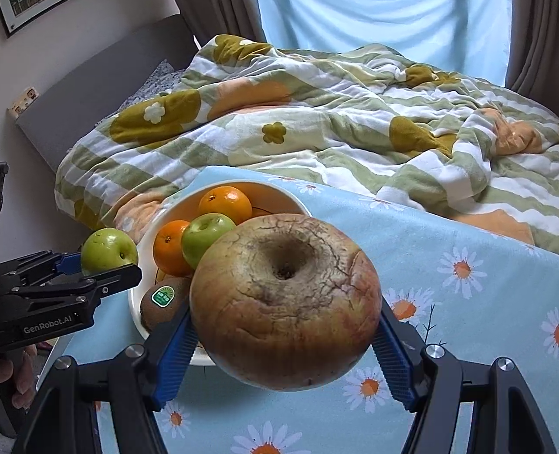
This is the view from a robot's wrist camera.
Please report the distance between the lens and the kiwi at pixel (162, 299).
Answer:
Approximately 21.1 centimeters.
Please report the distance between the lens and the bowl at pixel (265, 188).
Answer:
Approximately 28.3 centimeters.
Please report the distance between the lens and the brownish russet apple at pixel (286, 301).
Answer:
Approximately 7.5 centimeters.
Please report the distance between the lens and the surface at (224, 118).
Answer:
Approximately 72.9 centimeters.
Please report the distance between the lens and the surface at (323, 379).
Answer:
Approximately 7.7 centimeters.
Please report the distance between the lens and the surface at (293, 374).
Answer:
Approximately 7.2 centimeters.
